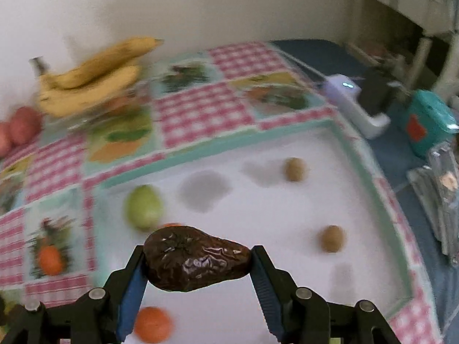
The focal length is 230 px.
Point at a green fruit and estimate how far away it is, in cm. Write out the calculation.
Position in the image: (144, 209)
Opposite edges: (125, 212), (162, 203)
Apparent size = √((162 - 125)² + (212 - 203)²) = 38 px
Real size ≈ 3.7 cm
Distance from the camera = focal length × real size / apparent size = 230 × 3.7 / 38 = 22.4 cm
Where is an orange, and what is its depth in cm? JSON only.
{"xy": [154, 325], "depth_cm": 16.3}
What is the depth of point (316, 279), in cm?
18.2
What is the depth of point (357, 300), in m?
0.163
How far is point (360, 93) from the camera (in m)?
0.229
